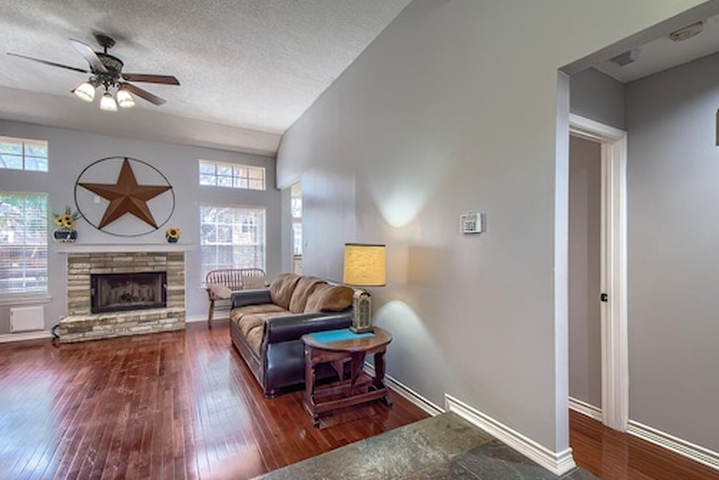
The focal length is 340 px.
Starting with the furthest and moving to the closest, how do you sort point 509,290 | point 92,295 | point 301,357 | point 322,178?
point 92,295 > point 322,178 > point 301,357 > point 509,290

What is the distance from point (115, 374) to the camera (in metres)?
3.73

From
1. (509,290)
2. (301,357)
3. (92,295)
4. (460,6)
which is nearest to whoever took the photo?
(509,290)

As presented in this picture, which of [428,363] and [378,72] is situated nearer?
[428,363]

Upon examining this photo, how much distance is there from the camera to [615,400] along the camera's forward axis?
234 cm

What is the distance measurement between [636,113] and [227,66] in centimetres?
389

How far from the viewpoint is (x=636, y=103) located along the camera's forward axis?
2329mm

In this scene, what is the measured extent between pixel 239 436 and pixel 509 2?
10.8 feet

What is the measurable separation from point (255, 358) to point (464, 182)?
252 centimetres

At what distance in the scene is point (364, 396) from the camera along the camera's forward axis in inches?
109

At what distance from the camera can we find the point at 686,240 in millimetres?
2091

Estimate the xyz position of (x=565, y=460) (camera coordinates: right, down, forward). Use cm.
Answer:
(107, 115, 169)

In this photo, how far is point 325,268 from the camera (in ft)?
14.4

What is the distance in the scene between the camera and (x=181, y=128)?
18.6 feet

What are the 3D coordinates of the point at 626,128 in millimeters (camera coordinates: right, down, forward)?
(1981, -824, 2374)

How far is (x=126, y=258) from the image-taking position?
5620 millimetres

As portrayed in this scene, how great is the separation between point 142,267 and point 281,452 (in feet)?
15.2

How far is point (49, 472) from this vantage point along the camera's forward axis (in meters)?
2.15

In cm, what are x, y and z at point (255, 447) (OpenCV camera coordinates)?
(-67, 137, 230)

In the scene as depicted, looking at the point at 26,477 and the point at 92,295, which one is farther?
the point at 92,295

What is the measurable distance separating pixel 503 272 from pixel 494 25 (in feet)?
4.95

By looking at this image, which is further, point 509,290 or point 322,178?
point 322,178

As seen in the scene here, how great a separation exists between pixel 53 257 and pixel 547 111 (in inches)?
257
